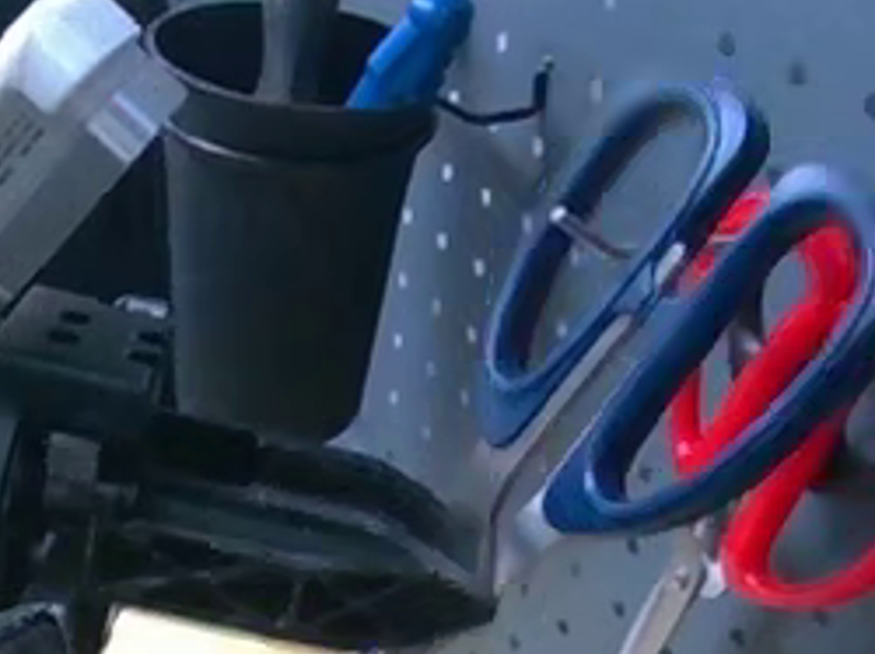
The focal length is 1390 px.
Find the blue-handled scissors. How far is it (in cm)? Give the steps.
Position in the image: (523, 396)
Opposite edges: (490, 586), (795, 172)
Span in the image = √((795 − 490)² + (586 − 172)²) = 514 px
Real span ≈ 10.5 cm
Distance from the camera = focal length × real span ÷ span in the image = 1390 × 10.5 ÷ 514 = 28.4 cm
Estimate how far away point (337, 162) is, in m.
0.358
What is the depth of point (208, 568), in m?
0.245
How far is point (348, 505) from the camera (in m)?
0.263
